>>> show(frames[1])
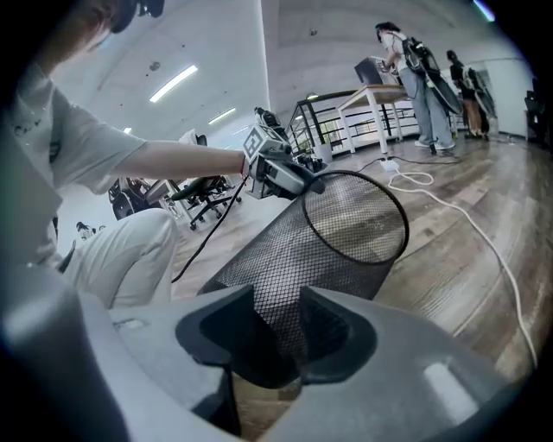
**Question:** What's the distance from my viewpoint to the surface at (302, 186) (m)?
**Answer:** 0.219 metres.

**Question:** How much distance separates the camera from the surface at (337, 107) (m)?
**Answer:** 1.485 metres.

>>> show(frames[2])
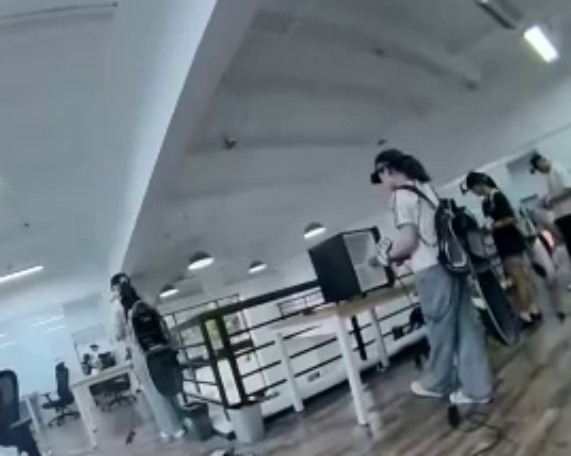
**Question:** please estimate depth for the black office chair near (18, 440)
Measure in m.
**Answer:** 0.993 metres.

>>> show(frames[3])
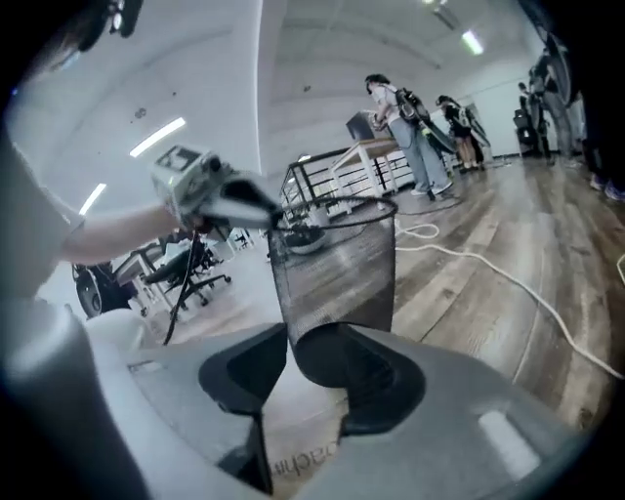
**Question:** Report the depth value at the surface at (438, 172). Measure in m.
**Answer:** 1.138 metres.

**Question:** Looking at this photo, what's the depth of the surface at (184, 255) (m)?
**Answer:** 1.000 metres.

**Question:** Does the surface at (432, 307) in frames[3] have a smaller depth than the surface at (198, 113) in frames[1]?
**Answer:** Yes.

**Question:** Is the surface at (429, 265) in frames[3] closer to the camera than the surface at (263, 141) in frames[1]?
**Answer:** No.

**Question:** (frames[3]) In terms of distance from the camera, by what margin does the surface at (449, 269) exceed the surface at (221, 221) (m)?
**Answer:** 0.195 metres.

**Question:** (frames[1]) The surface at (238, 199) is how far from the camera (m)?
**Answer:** 1.634 metres.

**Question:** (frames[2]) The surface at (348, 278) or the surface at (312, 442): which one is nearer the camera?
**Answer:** The surface at (312, 442).

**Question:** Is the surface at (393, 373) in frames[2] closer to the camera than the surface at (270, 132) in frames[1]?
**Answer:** No.

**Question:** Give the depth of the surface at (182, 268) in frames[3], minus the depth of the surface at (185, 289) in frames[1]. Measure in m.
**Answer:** 0.527 metres.

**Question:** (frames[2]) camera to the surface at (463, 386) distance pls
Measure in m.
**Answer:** 1.865 metres.

